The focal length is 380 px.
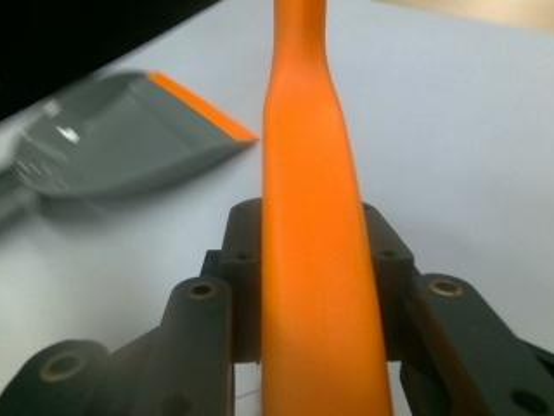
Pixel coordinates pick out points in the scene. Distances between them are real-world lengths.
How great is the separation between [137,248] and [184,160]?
0.063 m

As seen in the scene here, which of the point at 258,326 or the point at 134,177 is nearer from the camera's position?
the point at 258,326

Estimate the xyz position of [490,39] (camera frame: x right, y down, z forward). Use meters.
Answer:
(0.161, -0.128, 0.287)

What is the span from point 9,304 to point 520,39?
1.291ft

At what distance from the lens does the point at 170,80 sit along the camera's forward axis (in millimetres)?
356

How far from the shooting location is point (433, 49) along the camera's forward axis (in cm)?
29.6

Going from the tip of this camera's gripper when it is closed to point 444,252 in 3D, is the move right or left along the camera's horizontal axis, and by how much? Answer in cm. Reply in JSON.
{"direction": "right", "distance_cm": 7.5}

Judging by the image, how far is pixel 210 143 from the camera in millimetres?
274

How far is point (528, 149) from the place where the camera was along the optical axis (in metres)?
0.212

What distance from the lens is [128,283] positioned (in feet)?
0.705

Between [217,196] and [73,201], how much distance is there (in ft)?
0.386

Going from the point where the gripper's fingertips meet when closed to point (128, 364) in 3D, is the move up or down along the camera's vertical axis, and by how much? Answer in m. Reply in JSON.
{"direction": "down", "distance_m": 0.019}

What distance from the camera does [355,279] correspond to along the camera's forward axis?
0.076 metres

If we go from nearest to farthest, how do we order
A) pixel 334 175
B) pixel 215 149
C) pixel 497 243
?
pixel 334 175, pixel 497 243, pixel 215 149

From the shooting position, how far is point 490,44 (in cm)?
28.3

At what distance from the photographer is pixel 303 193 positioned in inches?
3.41

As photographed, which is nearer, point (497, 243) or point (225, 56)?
point (497, 243)

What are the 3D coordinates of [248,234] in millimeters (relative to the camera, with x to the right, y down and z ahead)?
(-7, 7, 92)

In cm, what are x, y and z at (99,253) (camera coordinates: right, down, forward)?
(-11.3, 2.9, 23.5)

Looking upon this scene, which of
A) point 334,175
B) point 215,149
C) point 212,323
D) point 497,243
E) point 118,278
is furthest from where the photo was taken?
point 215,149

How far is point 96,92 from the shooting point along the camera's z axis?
34.3 centimetres

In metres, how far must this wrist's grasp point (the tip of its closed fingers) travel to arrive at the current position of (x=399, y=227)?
0.104

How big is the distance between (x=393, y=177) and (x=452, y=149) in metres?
0.040

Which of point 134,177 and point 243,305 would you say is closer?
point 243,305

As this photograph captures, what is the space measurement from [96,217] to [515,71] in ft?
0.997

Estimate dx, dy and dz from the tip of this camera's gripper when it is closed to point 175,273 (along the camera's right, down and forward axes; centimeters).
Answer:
(-6.3, 2.9, 9.9)
